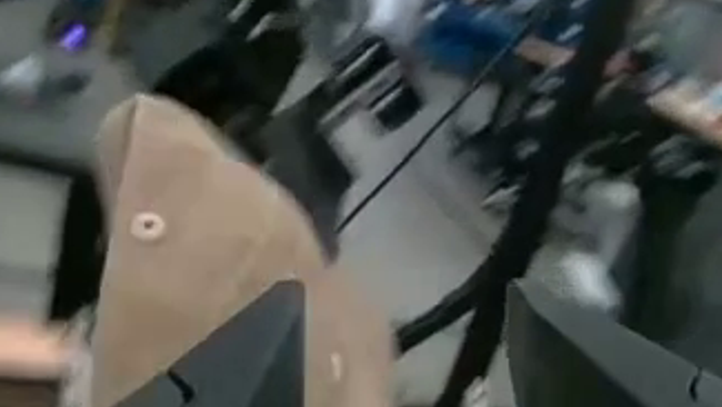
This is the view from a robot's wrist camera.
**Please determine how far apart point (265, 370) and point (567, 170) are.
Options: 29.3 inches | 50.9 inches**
29.3 inches

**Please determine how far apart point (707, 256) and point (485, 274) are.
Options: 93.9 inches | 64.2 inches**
64.2 inches

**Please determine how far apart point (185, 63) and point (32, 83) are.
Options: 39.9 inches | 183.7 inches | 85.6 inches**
39.9 inches

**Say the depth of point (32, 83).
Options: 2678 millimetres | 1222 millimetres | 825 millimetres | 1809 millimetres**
1222 millimetres

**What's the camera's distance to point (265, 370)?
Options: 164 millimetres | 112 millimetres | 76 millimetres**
76 millimetres

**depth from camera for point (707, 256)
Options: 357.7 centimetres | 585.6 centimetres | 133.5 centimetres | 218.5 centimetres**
218.5 centimetres

